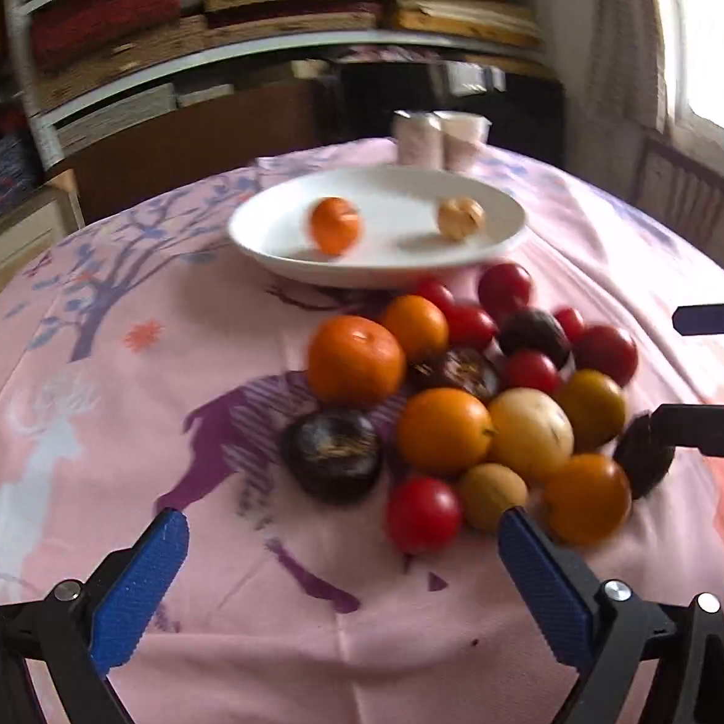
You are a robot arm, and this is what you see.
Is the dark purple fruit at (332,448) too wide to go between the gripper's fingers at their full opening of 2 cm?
yep
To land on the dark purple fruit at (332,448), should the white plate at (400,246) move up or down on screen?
down
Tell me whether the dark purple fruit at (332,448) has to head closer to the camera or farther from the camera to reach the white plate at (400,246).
farther
